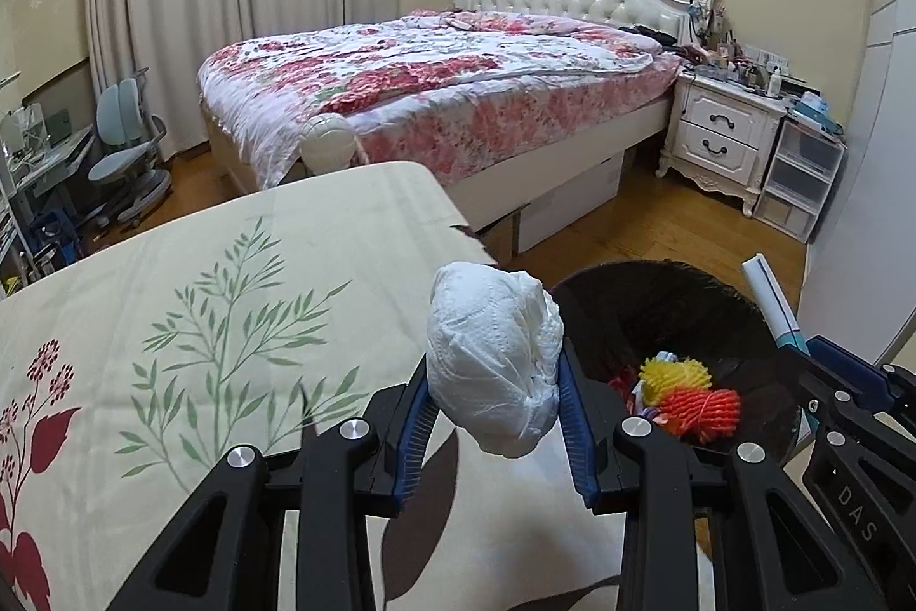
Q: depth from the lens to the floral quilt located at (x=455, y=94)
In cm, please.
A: 75.4 centimeters
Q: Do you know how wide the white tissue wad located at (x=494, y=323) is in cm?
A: 3.4 centimeters
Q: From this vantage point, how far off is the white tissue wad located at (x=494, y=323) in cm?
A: 9.5 centimeters
